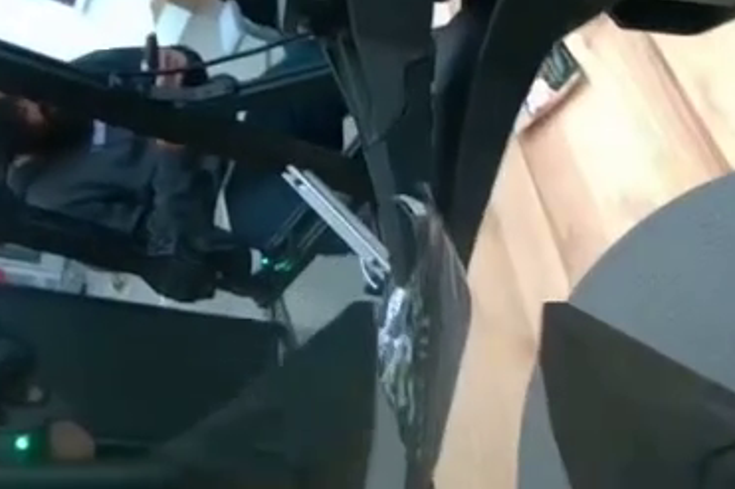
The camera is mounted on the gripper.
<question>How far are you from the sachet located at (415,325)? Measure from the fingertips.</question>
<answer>approx 0.9 cm</answer>
